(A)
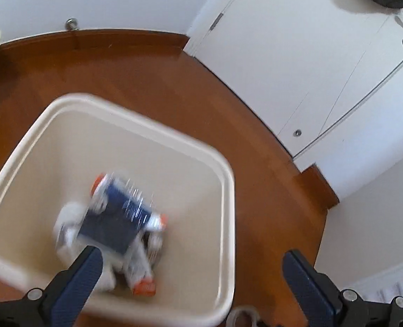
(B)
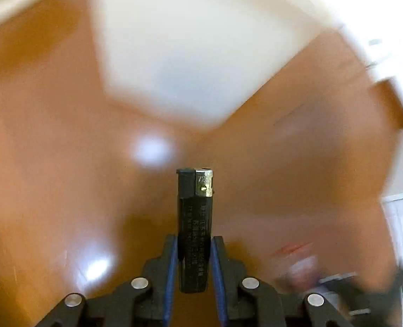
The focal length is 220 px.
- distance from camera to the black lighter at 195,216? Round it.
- 0.11 m
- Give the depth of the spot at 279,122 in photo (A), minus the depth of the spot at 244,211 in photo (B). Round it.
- 0.79 m
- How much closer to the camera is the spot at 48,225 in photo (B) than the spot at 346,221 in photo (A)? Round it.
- 0.60 m
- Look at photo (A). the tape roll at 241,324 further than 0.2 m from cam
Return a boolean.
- true
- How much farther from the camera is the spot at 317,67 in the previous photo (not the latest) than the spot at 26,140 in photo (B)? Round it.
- 0.64 m
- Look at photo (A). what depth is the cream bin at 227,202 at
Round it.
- 0.27 m
